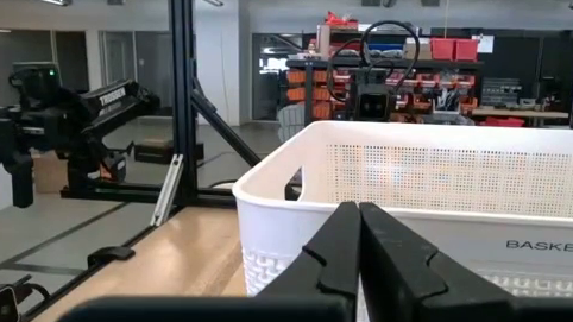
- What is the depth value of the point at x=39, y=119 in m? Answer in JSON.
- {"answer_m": 0.74}
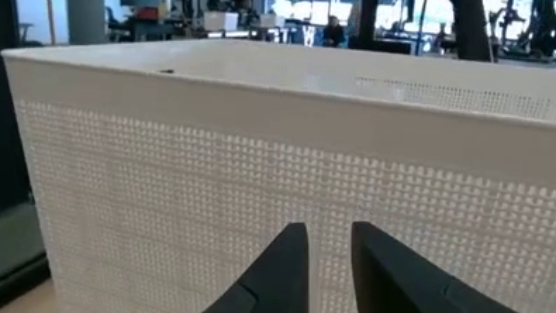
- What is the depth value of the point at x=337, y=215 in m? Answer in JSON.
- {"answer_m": 0.19}
